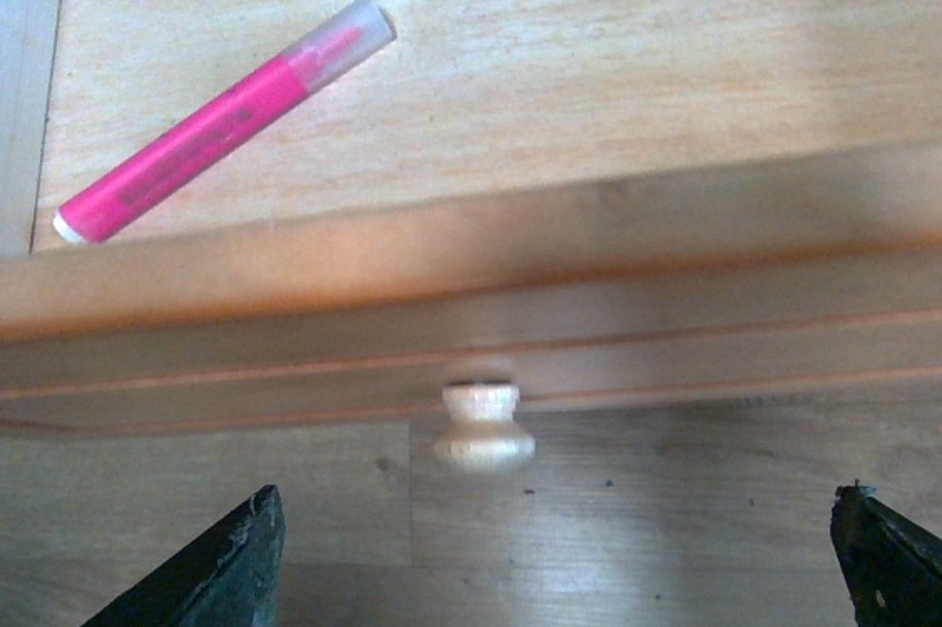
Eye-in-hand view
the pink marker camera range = 0.219 metres
